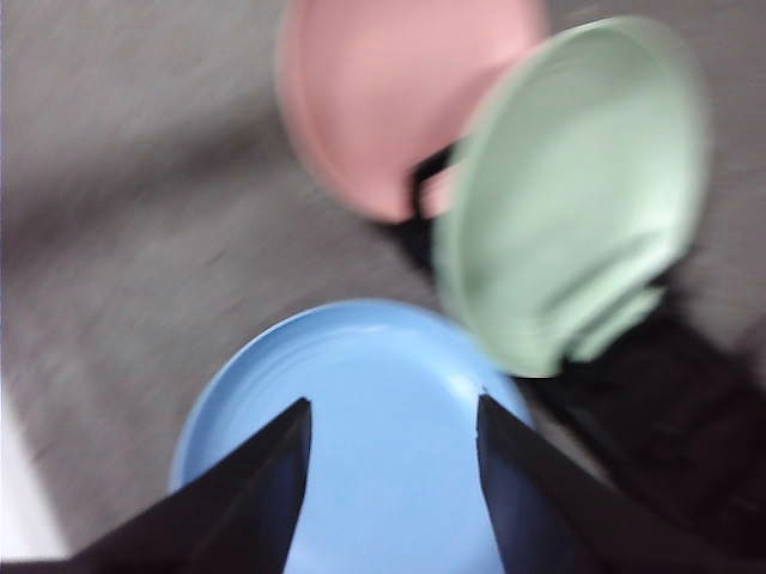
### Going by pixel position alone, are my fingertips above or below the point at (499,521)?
above

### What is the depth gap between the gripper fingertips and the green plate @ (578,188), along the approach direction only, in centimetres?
23.1 cm

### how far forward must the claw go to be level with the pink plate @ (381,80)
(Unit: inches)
11.8 in

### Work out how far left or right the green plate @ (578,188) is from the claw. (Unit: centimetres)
11.5 cm right

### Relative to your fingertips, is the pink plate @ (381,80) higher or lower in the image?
higher

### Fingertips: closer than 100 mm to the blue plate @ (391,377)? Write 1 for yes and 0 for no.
0

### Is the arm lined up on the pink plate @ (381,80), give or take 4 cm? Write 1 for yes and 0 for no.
0

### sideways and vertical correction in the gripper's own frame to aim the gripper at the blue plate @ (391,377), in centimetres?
0.1 cm left; 10.6 cm down

